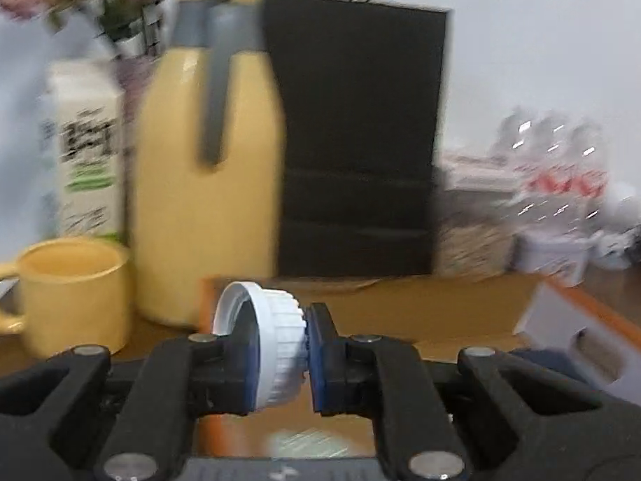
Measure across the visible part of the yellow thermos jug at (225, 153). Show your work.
Physical size ~ 13.2 cm
Edges: (137, 148), (282, 157)
Apparent size = sqrt((282 - 137)**2 + (157 - 148)**2) = 145 px
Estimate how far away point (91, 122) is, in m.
0.506
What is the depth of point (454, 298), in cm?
45.1
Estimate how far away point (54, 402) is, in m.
0.072
